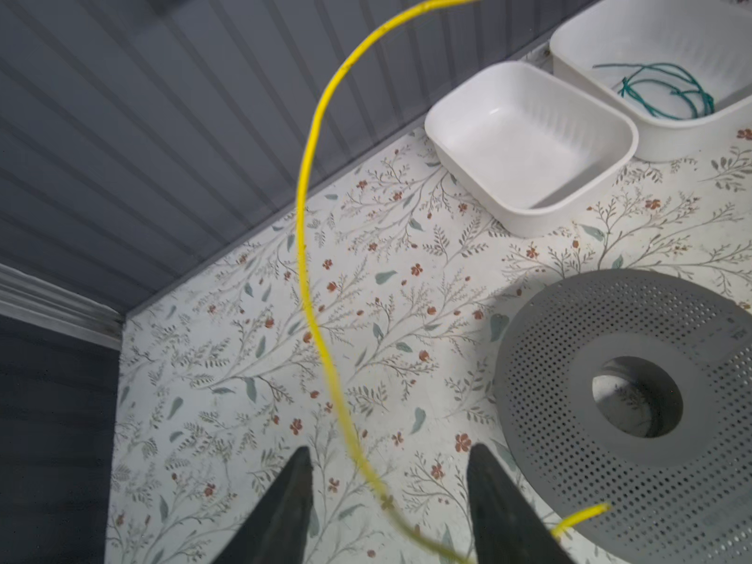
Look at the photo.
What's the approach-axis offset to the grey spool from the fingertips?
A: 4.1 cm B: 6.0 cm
B
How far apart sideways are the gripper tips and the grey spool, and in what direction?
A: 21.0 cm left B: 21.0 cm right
B
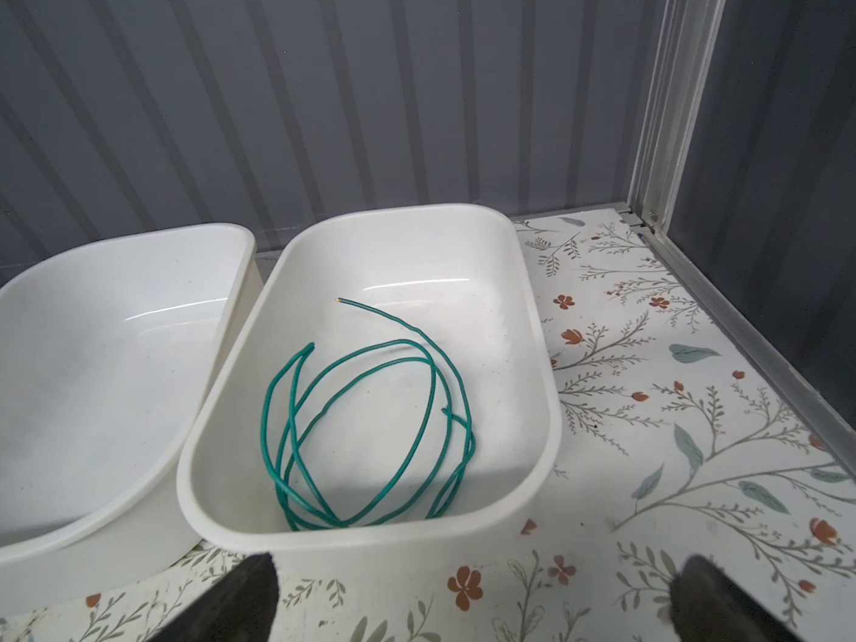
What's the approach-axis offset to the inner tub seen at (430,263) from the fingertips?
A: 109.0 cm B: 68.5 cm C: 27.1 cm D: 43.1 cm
C
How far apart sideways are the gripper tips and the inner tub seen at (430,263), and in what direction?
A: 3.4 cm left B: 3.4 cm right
A
